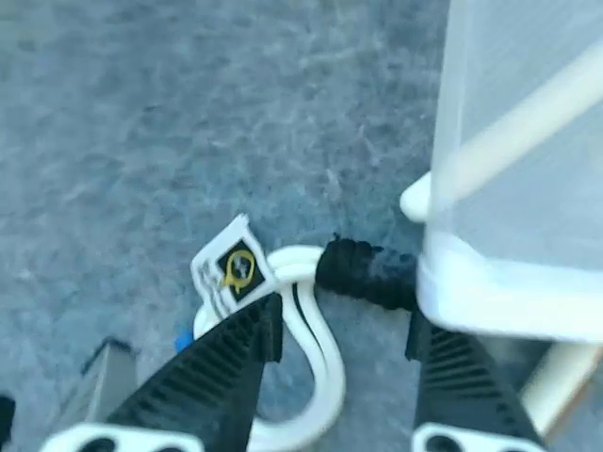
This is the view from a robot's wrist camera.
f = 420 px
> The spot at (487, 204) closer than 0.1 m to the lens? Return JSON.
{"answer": false}
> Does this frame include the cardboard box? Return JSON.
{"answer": false}
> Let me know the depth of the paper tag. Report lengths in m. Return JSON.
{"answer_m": 0.153}
